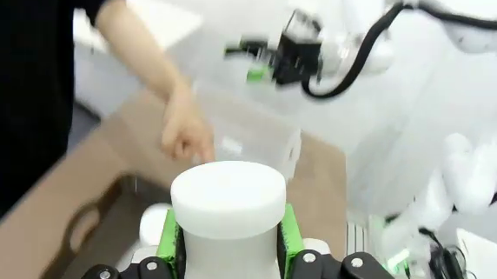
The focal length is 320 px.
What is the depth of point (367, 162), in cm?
161.3
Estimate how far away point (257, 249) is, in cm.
12.2
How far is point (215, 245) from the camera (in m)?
0.119
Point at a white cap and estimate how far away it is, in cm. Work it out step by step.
Location: (223, 200)
Endpoints: (172, 200), (285, 200)
Size in the image = 285 - 172 = 113 px
Real size ~ 4.6 cm
Depth = focal length * real size / size in the image = 320 * 4.6 / 113 = 13.0 cm
